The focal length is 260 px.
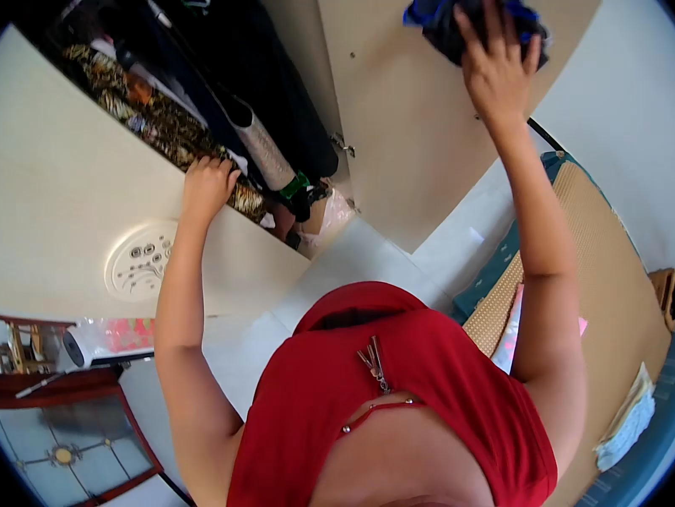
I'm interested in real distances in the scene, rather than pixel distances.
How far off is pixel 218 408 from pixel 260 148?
1.566 feet

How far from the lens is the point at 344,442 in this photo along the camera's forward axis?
7.09 inches

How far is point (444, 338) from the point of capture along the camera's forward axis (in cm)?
27.8

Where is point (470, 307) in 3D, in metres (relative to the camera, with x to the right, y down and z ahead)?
(0.653, 0.275, 1.143)

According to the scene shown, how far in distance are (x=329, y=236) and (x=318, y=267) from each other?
212mm

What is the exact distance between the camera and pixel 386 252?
147.9cm

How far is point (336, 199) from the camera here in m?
1.392

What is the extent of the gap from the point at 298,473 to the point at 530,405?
21.3 cm

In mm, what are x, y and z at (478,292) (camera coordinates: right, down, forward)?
(706, 202, 1159)

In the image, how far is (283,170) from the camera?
24.07 inches

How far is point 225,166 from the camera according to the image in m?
0.402

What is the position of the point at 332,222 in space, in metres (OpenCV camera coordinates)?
(-0.030, -0.173, 1.425)

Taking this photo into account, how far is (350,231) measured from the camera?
1494 millimetres

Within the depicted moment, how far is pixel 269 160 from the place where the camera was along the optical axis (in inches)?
21.32

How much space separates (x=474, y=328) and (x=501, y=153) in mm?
873

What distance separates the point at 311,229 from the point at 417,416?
3.723ft

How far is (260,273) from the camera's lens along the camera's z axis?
0.950 metres
